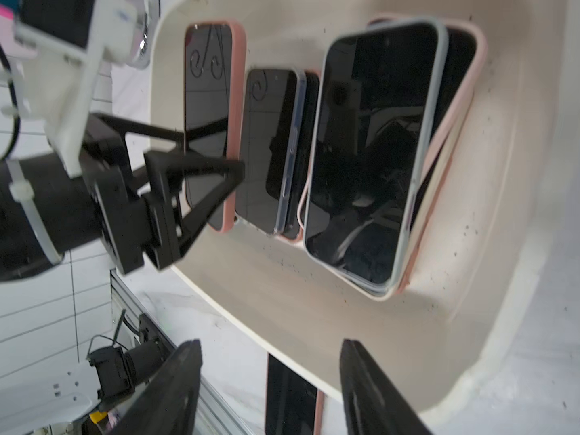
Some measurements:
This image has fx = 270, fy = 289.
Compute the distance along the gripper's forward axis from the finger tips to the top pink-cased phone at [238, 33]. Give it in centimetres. 16.9 centimetres
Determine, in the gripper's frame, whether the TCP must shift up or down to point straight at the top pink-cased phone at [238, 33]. up
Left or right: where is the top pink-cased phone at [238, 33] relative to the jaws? left
